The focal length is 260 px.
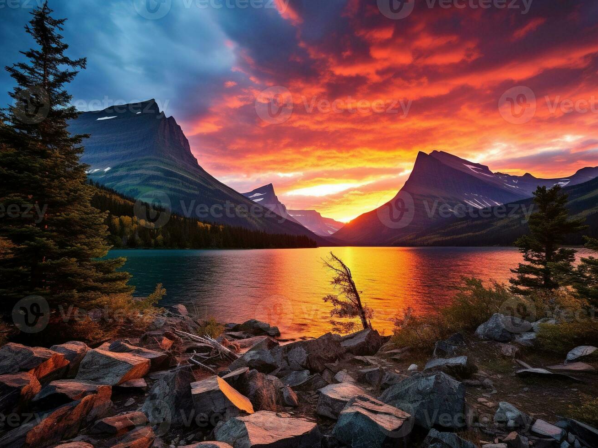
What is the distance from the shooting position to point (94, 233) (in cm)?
1404

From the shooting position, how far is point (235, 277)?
59.3m

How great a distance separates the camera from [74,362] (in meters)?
8.90

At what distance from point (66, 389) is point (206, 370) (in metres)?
5.25

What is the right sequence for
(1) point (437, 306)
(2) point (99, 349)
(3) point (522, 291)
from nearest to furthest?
1. (2) point (99, 349)
2. (3) point (522, 291)
3. (1) point (437, 306)

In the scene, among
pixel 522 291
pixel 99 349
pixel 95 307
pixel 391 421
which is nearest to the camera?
pixel 391 421

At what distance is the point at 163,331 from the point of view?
15.1 meters

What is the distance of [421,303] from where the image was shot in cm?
3623

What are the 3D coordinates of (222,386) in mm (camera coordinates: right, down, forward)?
(-2044, 4394, 7122)

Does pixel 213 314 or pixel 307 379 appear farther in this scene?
pixel 213 314

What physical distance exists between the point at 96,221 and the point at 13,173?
3513mm

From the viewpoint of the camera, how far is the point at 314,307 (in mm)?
35063

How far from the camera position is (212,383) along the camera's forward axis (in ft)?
23.8

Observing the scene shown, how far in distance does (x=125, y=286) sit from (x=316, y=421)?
12.6 m

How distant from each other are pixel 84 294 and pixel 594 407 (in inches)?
729

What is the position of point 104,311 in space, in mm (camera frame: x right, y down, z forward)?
(-11868, 5350, 16321)

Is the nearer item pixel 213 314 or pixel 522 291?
pixel 522 291

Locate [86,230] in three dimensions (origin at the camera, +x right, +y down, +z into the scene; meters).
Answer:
(-10.88, 0.33, 13.77)

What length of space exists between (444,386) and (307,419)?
12.0ft

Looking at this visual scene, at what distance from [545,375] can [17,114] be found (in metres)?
24.1

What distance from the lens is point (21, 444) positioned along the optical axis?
5429 mm

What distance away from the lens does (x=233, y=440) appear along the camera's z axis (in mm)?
5252

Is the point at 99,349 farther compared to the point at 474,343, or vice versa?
the point at 474,343
